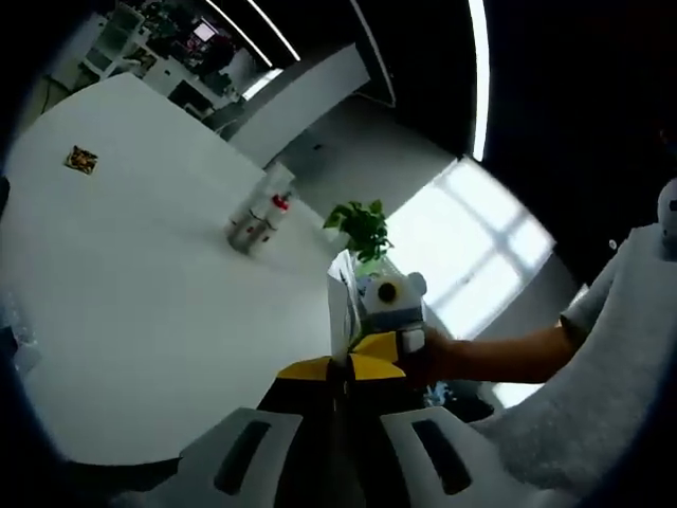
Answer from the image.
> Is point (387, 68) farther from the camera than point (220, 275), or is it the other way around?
Point (387, 68)
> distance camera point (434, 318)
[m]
2.17 metres
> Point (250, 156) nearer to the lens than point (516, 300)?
No
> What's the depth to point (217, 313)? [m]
0.27 metres
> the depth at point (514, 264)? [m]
1.93 metres
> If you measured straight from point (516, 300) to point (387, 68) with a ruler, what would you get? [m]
3.23 metres
